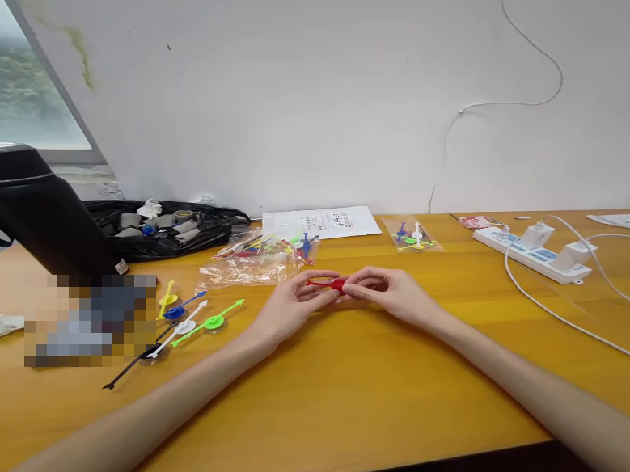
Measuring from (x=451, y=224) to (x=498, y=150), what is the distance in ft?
0.894

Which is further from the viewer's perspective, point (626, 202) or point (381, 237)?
point (626, 202)

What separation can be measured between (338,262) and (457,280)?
0.221m

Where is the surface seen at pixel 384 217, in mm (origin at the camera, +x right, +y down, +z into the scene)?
(180, -63, 637)

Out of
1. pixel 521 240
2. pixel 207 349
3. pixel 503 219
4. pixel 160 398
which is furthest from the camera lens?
pixel 503 219

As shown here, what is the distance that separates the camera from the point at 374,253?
52.4cm

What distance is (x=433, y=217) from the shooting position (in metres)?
0.695

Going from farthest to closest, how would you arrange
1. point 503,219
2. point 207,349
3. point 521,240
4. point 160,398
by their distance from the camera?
point 503,219 > point 521,240 > point 207,349 > point 160,398

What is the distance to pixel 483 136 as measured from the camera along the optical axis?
1.821 feet

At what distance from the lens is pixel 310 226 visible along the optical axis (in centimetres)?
63.1

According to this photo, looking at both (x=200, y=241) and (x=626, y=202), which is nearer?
(x=200, y=241)

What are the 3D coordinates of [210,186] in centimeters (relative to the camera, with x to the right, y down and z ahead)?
(-25.2, -16.5, 66.7)

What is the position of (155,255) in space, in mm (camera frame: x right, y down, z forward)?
(-298, 47, 541)

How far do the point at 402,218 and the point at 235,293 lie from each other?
0.427 metres

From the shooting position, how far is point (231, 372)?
0.914 feet

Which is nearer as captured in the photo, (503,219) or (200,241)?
(200,241)

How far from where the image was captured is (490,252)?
1.618 ft

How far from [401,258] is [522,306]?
220 millimetres

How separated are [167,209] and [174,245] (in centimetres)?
19.0

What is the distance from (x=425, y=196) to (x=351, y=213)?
0.216m

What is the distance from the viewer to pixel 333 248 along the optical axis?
550 millimetres

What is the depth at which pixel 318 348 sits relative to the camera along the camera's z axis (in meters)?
0.324

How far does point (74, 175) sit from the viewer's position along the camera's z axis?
2.499 feet
